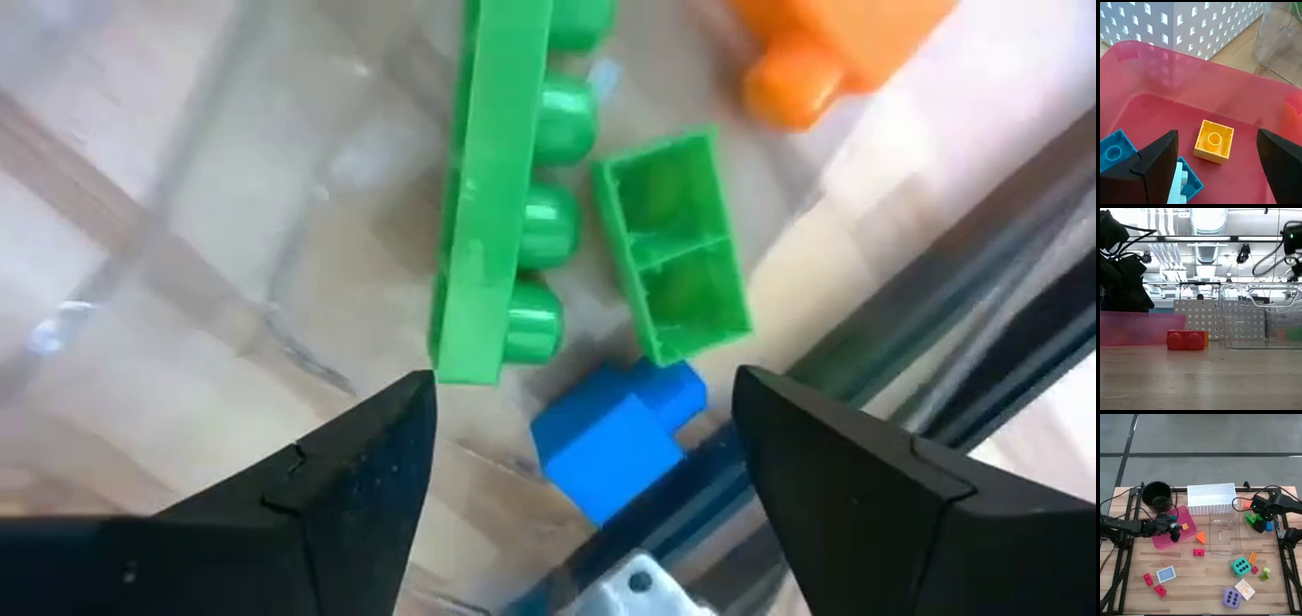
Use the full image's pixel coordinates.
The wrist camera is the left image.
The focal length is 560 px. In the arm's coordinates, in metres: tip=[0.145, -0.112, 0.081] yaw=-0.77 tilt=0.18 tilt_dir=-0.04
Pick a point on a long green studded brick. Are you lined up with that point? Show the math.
Long green studded brick: pixel (501, 197)
Where the gripper would land: (552, 316)
Offset right in the image ≈ -0.016 m
Offset up in the image ≈ 0.036 m
Image right, in the arm's axes = (cos(yaw), sin(yaw)) = (cos(-0.77), sin(-0.77)) = (0.718, -0.696)
Image up, in the arm's axes = (-sin(yaw), cos(yaw)) = (0.696, 0.718)
Move = offset right · image right + offset up · image up = -0.016 · (0.718, -0.696) + 0.036 · (0.696, 0.718) = (0.014, 0.037) m
Target = tip + move = (0.145, -0.112) + (0.014, 0.037) = (0.159, -0.075) m
Distance to move = √(0.014² + 0.037²) = 0.040 m
Lined up (within 0.02 m)? 0.040 ≥ 0.02, so no
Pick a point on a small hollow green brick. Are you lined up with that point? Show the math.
Small hollow green brick: pixel (678, 250)
Where the gripper would land: (552, 316)
Offset right in the image ≈ 0.034 m
Offset up in the image ≈ 0.021 m
Image right, in the arm's axes = (cos(yaw), sin(yaw)) = (cos(-0.77), sin(-0.77)) = (0.718, -0.696)
Image up, in the arm's axes = (-sin(yaw), cos(yaw)) = (0.696, 0.718)
Move = offset right · image right + offset up · image up = 0.034 · (0.718, -0.696) + 0.021 · (0.696, 0.718) = (0.039, -0.009) m
Target = tip + move = (0.145, -0.112) + (0.039, -0.009) = (0.184, -0.121) m
Distance to move = √(0.039² + (-0.009)²) = 0.040 m
Lined up (within 0.02 m)? 0.040 ≥ 0.02, so no
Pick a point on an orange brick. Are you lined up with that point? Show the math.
Orange brick: pixel (835, 49)
Where the gripper would land: (552, 316)
Offset right in the image ≈ 0.083 m
Offset up in the image ≈ 0.079 m
Image right, in the arm's axes = (cos(yaw), sin(yaw)) = (cos(-0.77), sin(-0.77)) = (0.718, -0.696)
Image up, in the arm's axes = (-sin(yaw), cos(yaw)) = (0.696, 0.718)
Move = offset right · image right + offset up · image up = 0.083 · (0.718, -0.696) + 0.079 · (0.696, 0.718) = (0.115, -0.001) m
Target = tip + move = (0.145, -0.112) + (0.115, -0.001) = (0.260, -0.113) m
Distance to move = √(0.115² + (-0.001)²) = 0.115 m
Lined up (within 0.02 m)? 0.115 ≥ 0.02, so no
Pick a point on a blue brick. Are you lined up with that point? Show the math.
Blue brick: pixel (617, 435)
Where the gripper would land: (552, 316)
Offset right in the image ≈ 0.021 m
Offset up in the image ≈ -0.040 m
Image right, in the arm's axes = (cos(yaw), sin(yaw)) = (cos(-0.77), sin(-0.77)) = (0.718, -0.696)
Image up, in the arm's axes = (-sin(yaw), cos(yaw)) = (0.696, 0.718)
Move = offset right · image right + offset up · image up = 0.021 · (0.718, -0.696) + (-0.040) · (0.696, 0.718) = (-0.013, -0.043) m
Target = tip + move = (0.145, -0.112) + (-0.013, -0.043) = (0.132, -0.155) m
Distance to move = √((-0.013)² + (-0.043)²) = 0.045 m
Lined up (within 0.02 m)? 0.045 ≥ 0.02, so no
